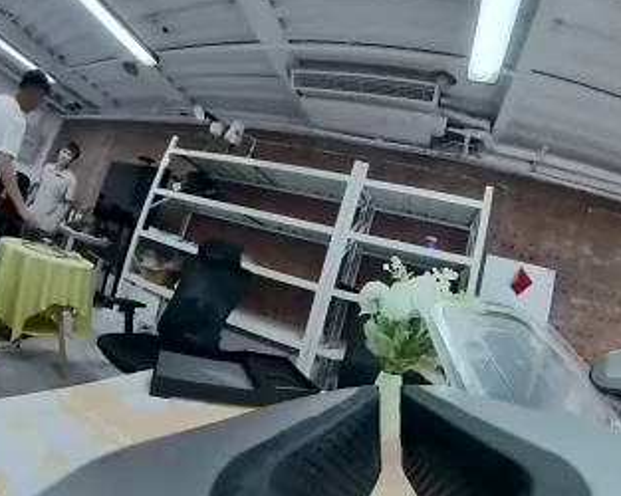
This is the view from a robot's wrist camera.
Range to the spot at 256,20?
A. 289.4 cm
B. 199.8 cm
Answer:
B
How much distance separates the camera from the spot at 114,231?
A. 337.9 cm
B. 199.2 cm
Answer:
A
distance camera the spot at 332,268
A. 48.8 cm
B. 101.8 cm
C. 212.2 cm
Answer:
C
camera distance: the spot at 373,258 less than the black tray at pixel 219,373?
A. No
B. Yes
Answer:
A
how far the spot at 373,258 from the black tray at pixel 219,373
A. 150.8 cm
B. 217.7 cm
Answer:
B
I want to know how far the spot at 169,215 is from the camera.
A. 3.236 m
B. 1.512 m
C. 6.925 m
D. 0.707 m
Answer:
A
